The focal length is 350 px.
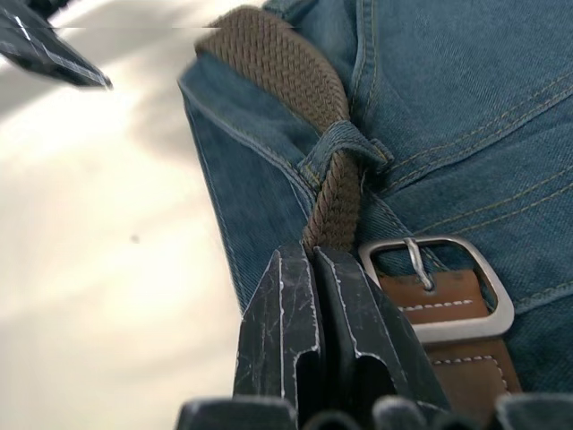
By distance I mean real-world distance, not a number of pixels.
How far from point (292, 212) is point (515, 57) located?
0.439ft

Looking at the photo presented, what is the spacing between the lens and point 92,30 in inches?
10.00

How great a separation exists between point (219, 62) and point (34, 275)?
0.141 metres

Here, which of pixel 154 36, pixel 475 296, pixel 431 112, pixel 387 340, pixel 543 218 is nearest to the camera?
pixel 387 340

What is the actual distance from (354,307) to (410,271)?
2.01 inches

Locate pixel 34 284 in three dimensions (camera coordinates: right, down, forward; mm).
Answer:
(-121, 34, 167)

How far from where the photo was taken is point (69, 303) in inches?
6.24

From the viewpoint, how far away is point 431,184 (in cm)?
13.8

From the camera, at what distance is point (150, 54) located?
0.747 feet

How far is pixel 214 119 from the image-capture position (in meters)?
0.167

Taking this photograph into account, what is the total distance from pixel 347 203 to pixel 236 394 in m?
0.073

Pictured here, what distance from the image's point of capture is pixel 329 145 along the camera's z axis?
0.122m

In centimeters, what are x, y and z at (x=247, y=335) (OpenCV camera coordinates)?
(-0.7, 2.1, 6.2)

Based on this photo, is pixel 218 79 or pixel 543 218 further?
pixel 218 79

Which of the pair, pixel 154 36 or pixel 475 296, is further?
pixel 154 36

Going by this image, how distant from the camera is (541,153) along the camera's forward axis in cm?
13.6

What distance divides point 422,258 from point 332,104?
0.071 meters

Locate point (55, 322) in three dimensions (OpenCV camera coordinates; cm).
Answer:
(-10.4, 4.9, 15.6)

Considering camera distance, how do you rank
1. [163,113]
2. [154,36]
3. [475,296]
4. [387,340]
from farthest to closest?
[154,36] → [163,113] → [475,296] → [387,340]

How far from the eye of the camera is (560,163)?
13.2cm

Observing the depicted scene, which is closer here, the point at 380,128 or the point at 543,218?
the point at 543,218

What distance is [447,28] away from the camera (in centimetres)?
18.2

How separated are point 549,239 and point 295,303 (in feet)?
0.334
